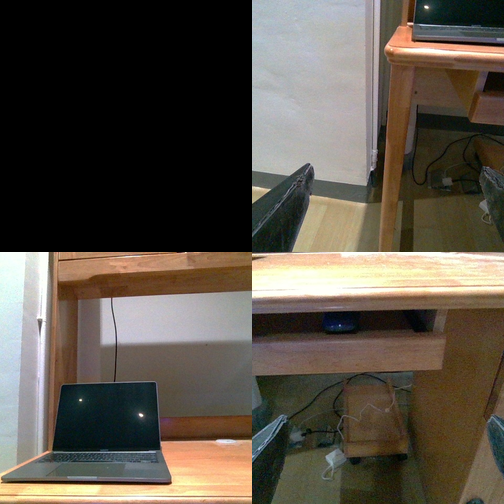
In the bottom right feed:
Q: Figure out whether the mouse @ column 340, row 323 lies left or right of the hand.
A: Left.
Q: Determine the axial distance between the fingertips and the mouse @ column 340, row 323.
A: 227 mm.
